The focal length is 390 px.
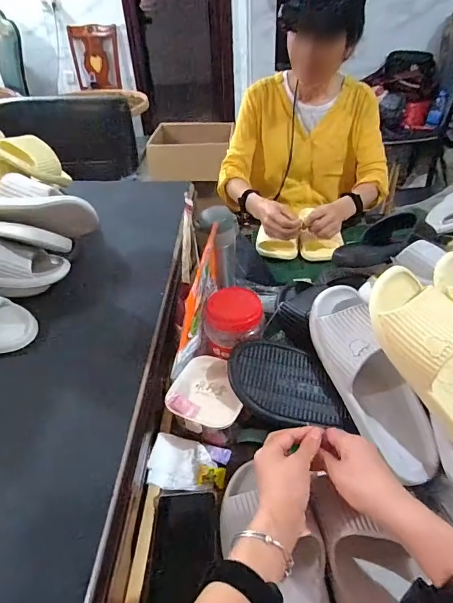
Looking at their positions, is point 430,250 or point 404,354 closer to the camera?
point 404,354

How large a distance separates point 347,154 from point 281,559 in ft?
3.321

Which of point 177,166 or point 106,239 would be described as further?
point 177,166

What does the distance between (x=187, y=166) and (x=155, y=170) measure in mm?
183

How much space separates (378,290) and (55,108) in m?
1.183

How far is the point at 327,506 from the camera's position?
432 millimetres

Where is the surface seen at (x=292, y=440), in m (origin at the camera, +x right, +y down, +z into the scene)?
(0.075, 0.158, 0.441)

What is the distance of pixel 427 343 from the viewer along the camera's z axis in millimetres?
450

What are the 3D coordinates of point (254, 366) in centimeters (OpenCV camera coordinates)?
(4.0, 9.1, 54.3)

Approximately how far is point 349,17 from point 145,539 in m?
1.011

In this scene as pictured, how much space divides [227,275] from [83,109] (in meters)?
0.913

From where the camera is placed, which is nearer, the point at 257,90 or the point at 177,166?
the point at 257,90

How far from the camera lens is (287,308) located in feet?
2.203

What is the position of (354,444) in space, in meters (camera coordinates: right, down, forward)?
(0.136, 0.152, 0.410)

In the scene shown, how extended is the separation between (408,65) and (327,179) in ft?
5.016

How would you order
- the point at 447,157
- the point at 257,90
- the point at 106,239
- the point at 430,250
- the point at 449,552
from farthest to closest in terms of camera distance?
the point at 447,157 → the point at 257,90 → the point at 106,239 → the point at 430,250 → the point at 449,552

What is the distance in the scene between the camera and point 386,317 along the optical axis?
477mm

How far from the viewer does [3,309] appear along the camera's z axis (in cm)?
60.4

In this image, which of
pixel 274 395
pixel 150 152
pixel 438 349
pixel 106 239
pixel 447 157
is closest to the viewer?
pixel 438 349

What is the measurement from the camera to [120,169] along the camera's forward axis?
132.4cm

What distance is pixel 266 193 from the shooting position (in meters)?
1.166

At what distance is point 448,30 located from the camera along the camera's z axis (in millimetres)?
2021

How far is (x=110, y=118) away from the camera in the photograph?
126.7 cm
